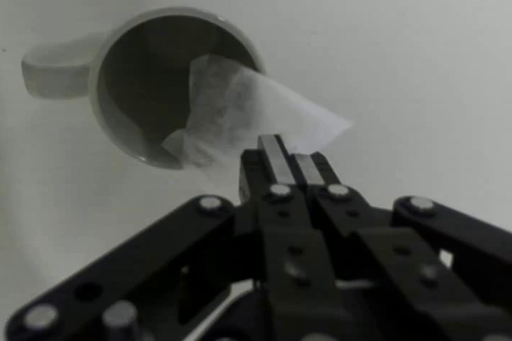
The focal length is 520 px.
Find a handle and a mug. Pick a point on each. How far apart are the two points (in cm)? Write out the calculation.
Handle: pixel (56, 61), depth ~ 30.7 cm
Mug: pixel (145, 46), depth ~ 29.9 cm
Offset across the image ~ 5.3 cm
Depth offset = 30.7 - 29.9 = 0.8 cm
Straight-line distance = sqrt(offset across the image**2 + depth offset**2) = sqrt(5.3**2 + 0.8**2) = 5.4 cm
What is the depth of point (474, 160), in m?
0.33
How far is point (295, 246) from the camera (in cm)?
10.1
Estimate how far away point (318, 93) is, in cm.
31.4
